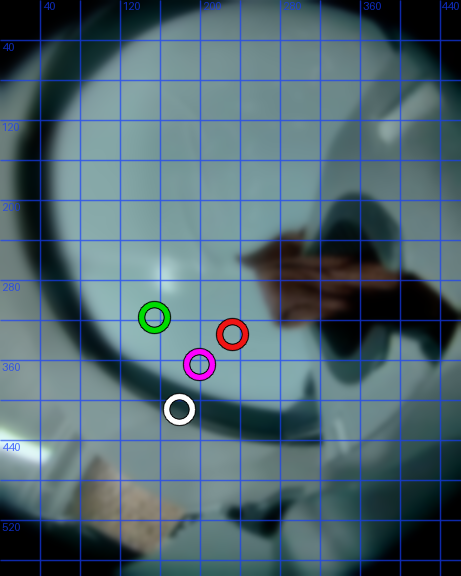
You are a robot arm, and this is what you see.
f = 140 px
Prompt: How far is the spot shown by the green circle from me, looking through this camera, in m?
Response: 0.206 m.

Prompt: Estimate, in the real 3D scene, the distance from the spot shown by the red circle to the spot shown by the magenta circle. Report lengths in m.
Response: 0.127 m.

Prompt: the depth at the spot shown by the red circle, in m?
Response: 0.172 m.

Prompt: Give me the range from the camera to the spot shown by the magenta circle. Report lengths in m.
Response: 0.240 m.

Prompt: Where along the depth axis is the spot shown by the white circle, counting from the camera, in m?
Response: 0.304 m.

